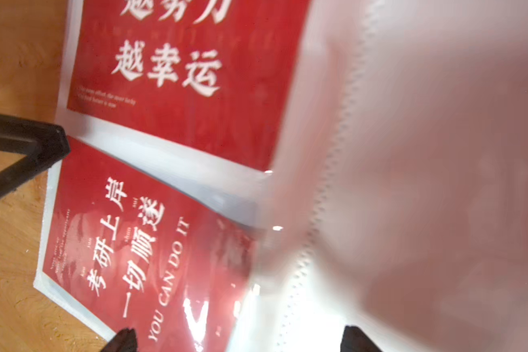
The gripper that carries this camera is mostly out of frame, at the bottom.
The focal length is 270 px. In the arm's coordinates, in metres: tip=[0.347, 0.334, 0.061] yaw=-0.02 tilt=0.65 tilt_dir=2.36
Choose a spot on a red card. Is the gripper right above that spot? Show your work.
Red card: pixel (147, 257)
Where the gripper would land: (286, 298)
Offset right in the image ~ -0.078 m
Offset up in the image ~ 0.012 m
Image right, in the arm's axes = (cos(yaw), sin(yaw)) = (cos(-0.02), sin(-0.02)) = (1.000, -0.020)
Image up, in the arm's axes = (-sin(yaw), cos(yaw)) = (0.020, 1.000)
Move = offset right * image right + offset up * image up = -0.078 * (1.000, -0.020) + 0.012 * (0.020, 1.000) = (-0.078, 0.014) m
Goal = tip + move = (0.347, 0.334) + (-0.078, 0.014) = (0.269, 0.348) m
Length of the move = sqrt((-0.078)**2 + 0.014**2) = 0.079 m
Lined up (within 0.02 m)? 0.079 >= 0.02, so no
